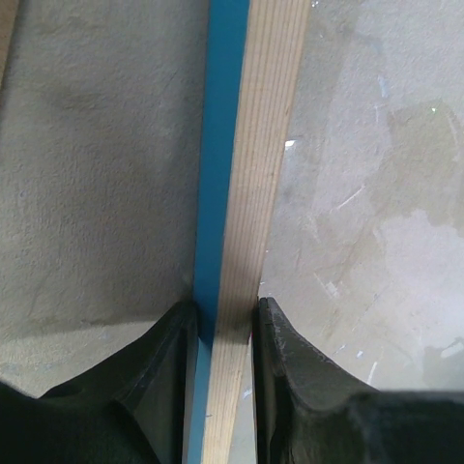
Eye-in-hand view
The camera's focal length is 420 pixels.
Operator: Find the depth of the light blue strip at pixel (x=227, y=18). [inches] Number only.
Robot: 3.6
